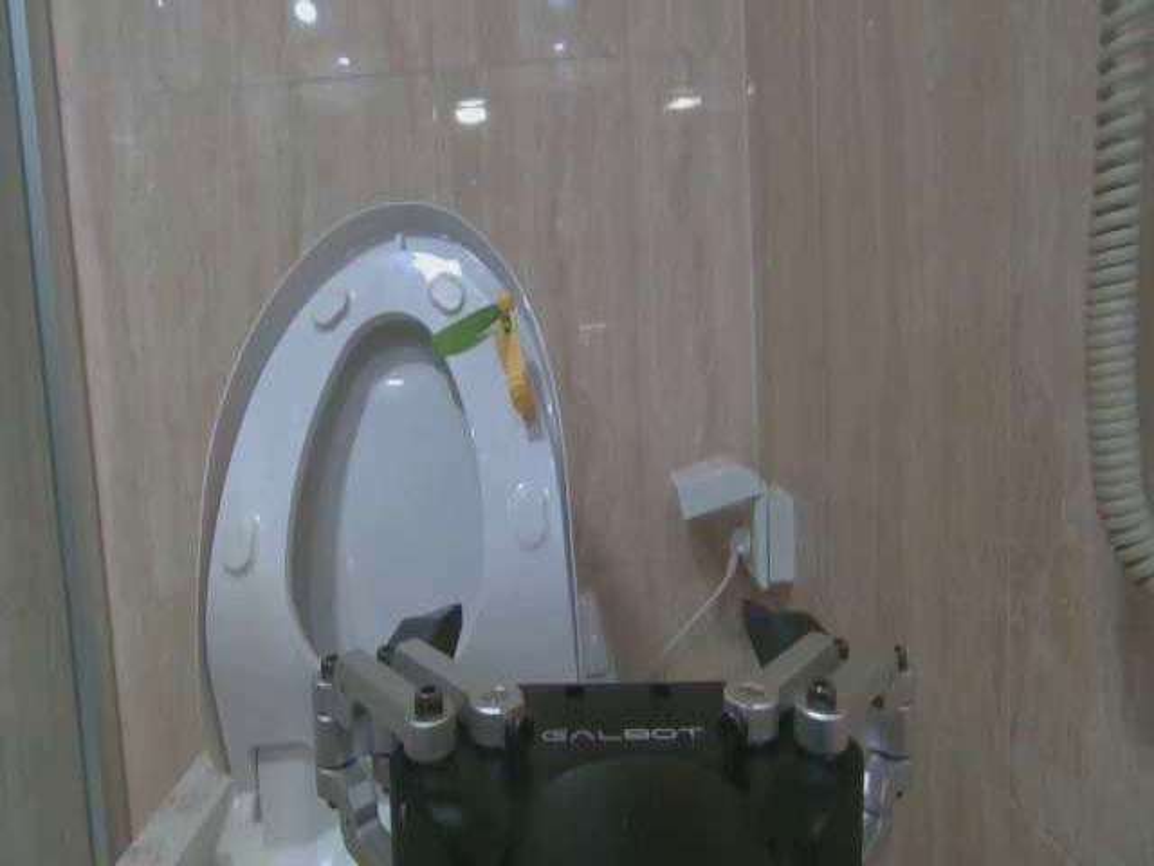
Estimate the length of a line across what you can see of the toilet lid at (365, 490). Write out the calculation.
Real span ≈ 37.0 cm
Edges: (202, 502), (564, 476)
Span in pixels = √((564 - 202)² + (502 - 476)²) = 363 px
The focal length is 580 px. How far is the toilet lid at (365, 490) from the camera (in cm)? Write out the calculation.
Depth = focal length × real span / span in pixels = 580 × 37.0 / 363 = 59.1 cm
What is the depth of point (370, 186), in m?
0.912
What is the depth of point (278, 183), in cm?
91.0
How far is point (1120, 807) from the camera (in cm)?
32.6
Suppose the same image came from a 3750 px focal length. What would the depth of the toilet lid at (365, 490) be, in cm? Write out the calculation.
Depth = focal length × real span / span in pixels = 3750 × 37.0 / 363 = 382.2 cm
